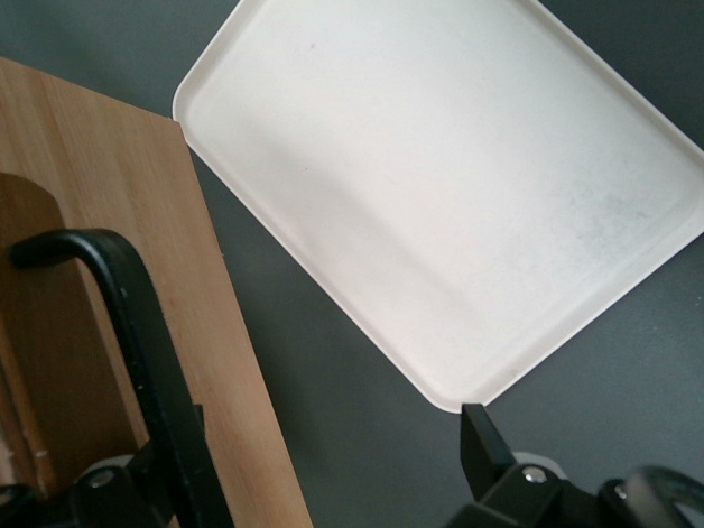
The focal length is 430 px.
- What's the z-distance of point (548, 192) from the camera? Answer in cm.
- 32.4 cm or so.
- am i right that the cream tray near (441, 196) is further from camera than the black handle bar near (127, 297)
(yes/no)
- yes
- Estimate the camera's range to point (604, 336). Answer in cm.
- 32.7 cm, roughly.
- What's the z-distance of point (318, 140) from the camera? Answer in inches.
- The camera is 14.4 in from point (318, 140).
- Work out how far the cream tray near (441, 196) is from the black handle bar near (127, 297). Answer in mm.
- About 276 mm, straight-line.
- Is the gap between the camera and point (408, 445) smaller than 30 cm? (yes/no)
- no
